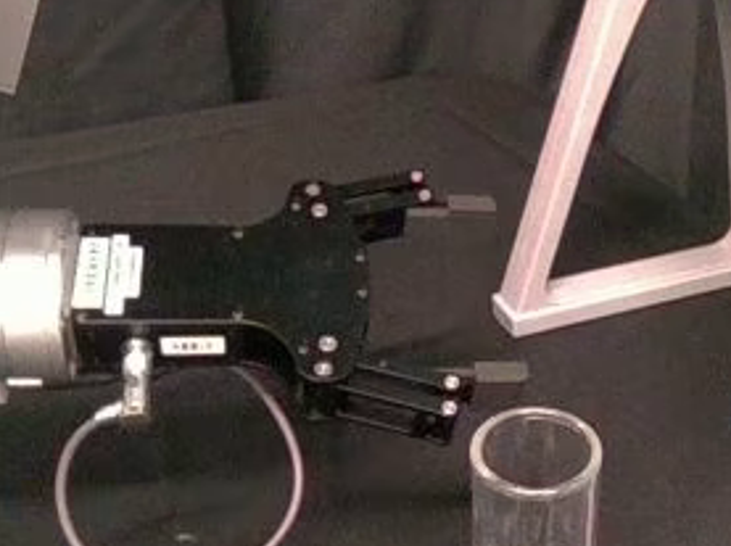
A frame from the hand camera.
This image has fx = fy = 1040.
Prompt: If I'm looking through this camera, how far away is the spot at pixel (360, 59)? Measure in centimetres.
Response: ~80.9 cm.

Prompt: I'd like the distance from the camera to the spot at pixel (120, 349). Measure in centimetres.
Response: ~34.5 cm.

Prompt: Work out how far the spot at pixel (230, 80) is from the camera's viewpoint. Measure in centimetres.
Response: ~77.3 cm.

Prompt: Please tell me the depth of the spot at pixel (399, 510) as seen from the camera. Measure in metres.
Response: ~0.417 m.

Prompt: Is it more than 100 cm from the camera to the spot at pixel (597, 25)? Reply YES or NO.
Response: NO.

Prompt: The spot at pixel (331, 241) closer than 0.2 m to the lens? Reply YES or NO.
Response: NO.

